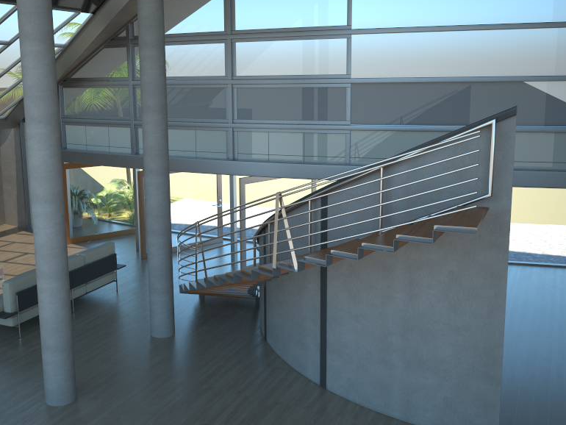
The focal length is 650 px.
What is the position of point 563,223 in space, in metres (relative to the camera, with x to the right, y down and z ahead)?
(7.45, 0.27, 17.83)

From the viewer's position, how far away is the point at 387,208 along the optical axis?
738 cm

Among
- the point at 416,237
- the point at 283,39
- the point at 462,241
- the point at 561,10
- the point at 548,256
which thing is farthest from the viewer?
the point at 548,256

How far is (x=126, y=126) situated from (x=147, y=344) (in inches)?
249

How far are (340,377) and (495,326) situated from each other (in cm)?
213

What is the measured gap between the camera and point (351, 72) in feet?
40.3

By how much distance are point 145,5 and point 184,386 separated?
5256 millimetres

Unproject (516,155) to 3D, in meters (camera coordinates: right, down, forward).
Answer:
(4.15, -1.02, 11.85)

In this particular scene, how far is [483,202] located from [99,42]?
10296 millimetres

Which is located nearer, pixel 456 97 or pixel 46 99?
pixel 46 99

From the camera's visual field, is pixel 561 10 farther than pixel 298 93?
No

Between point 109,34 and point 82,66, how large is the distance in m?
1.29

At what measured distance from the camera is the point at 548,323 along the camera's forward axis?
10.8 metres

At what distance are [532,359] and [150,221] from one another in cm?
581

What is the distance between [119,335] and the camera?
10132mm

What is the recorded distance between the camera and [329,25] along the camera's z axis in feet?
40.1

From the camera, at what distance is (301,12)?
12.4 meters

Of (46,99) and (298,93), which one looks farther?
(298,93)

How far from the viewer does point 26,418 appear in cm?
766

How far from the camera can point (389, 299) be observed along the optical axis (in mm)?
7558

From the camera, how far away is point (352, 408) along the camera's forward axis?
26.3 ft

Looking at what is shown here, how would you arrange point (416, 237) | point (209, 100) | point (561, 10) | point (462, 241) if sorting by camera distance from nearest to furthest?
point (416, 237), point (462, 241), point (561, 10), point (209, 100)

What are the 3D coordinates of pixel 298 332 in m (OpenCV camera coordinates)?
(0.21, 1.61, 8.83)
